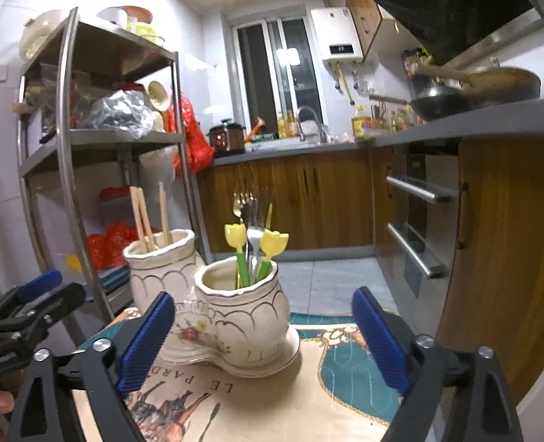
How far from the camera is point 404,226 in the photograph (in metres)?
0.89

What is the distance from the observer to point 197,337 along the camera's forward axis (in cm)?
22.1

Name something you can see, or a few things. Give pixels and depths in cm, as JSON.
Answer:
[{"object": "sink tap", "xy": [322, 133], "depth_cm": 184.8}, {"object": "steel shelf rack", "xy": [105, 140], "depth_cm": 50.4}]

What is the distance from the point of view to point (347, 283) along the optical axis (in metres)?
1.35

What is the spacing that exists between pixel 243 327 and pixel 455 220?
1.777 ft

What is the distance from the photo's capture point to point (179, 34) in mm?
1398

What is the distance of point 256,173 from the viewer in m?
1.61

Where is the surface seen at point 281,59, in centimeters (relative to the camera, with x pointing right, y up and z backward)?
(10.0, 156.6, -199.2)

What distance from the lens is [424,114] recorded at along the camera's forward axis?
0.87 metres

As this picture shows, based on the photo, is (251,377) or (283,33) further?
(283,33)

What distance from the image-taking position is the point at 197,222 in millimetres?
985

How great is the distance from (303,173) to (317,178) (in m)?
0.10

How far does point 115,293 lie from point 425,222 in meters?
0.93

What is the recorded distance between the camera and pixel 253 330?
7.79 inches

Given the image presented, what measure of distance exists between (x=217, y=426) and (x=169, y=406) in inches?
2.31

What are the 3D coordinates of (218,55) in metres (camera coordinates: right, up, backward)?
(-0.473, 1.517, -1.820)

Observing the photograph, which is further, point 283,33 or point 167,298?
point 283,33

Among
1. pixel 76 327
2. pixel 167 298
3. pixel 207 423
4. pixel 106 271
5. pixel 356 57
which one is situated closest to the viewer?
pixel 167 298
